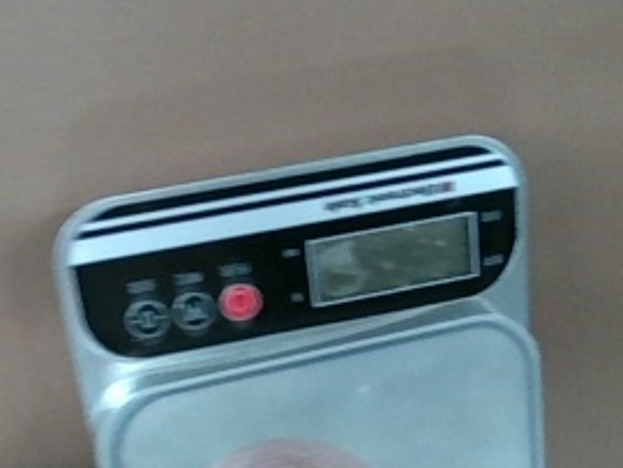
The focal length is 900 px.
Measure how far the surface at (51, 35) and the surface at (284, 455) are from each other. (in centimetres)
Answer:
around 13.7 centimetres
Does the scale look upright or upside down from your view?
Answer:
It looks upside down, with its printed text inverted.
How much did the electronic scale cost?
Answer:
Can't tell from the photo.
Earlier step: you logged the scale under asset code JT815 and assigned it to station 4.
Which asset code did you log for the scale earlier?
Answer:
You logged the scale under asset code JT815.
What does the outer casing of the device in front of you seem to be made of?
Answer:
The casing seems to be made of plastic.
